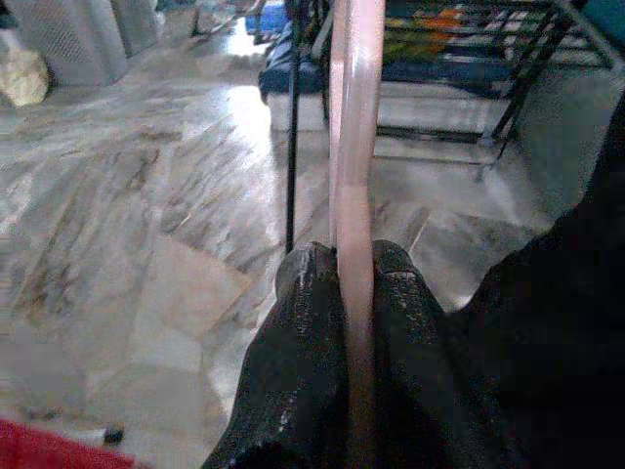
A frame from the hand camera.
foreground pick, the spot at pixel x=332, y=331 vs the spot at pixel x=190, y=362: The spot at pixel x=332, y=331.
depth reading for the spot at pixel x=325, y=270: 3.0 inches.
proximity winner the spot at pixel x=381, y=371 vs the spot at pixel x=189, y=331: The spot at pixel x=381, y=371.
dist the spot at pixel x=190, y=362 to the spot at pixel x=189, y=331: 2.8 inches.
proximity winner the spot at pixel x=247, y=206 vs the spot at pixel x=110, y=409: The spot at pixel x=110, y=409.
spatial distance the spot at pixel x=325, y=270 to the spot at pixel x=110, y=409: 32.8 inches.
